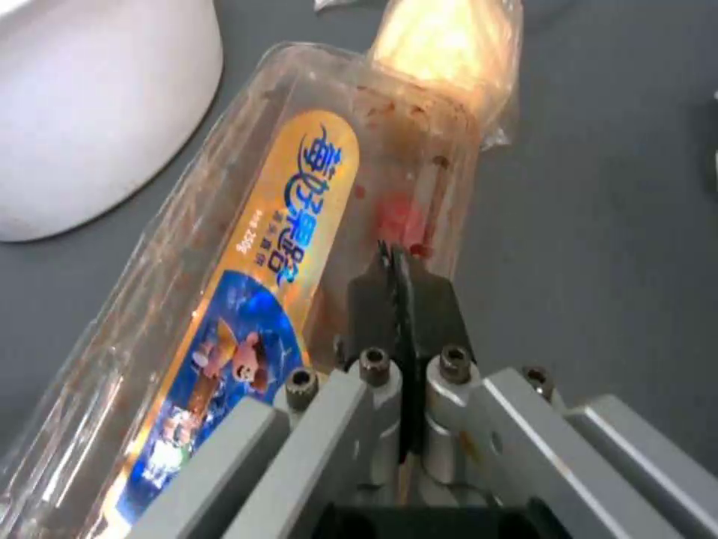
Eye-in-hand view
**Question:** Say which is more distant from the camera: the surface at (492, 473) or the surface at (396, 64).
**Answer:** Farther: the surface at (396, 64)

**Question:** Need to know the nearer one: the surface at (474, 438) or the surface at (647, 189).
**Answer:** The surface at (474, 438) is closest.

**Question:** From where this photo was taken, how far away is the surface at (443, 97) (cm)?
**Answer:** Looks like 16.1 centimeters.

**Question:** So which is further, the surface at (219, 74) or the surface at (599, 301)?
**Answer:** The farther one is the surface at (219, 74).

**Question:** Next, the distance between the surface at (219, 74) and the surface at (396, 64). Give it in cm.
**Answer:** Estimated: 13.8 centimeters.

